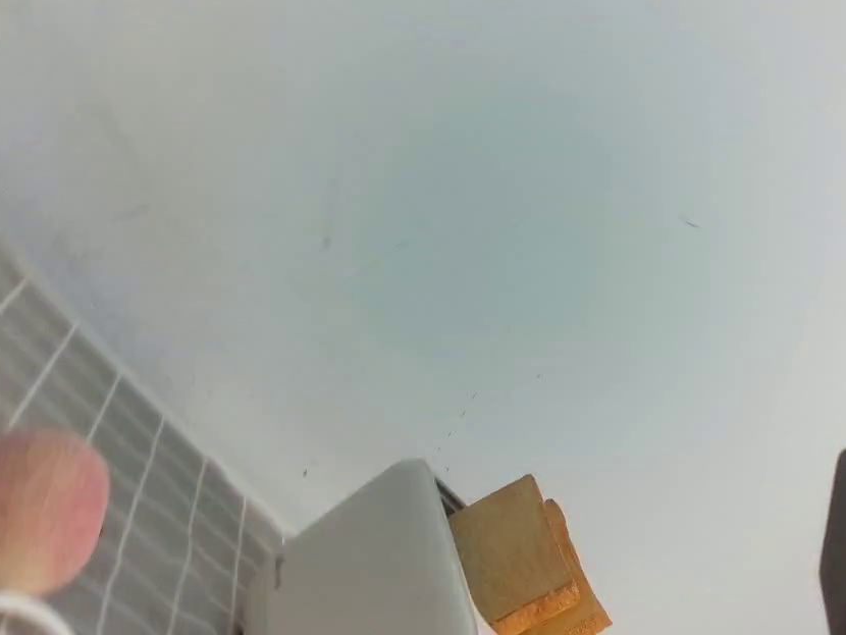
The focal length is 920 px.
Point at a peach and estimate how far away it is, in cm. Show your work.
Location: (16, 493)
Endpoints: (6, 588), (19, 433)
Size in the image = √((19 − 6)² + (588 − 433)²) = 156 px
Physical size ≈ 7.0 cm
Distance from the camera = focal length × physical size ÷ size in the image = 920 × 7.0 ÷ 156 = 41.3 cm
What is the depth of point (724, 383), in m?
0.867
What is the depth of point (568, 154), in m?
0.767
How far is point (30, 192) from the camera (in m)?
0.701
